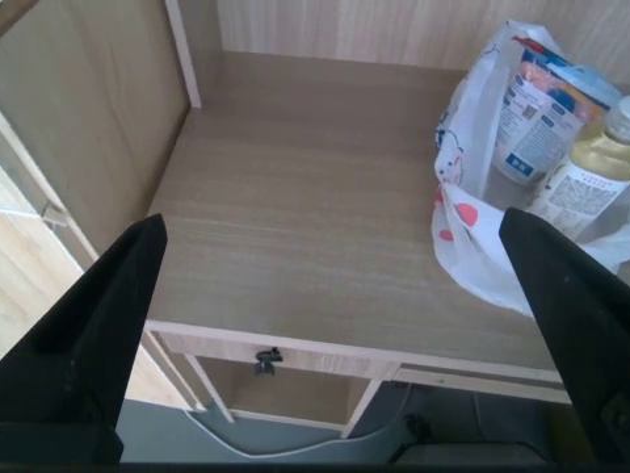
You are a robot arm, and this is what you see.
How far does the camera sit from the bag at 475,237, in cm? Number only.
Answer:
44
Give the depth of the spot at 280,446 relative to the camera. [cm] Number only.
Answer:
100
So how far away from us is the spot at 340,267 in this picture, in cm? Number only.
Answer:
47
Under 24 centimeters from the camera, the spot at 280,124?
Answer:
No
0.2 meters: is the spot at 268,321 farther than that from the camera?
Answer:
Yes
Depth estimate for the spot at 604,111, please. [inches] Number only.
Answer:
18
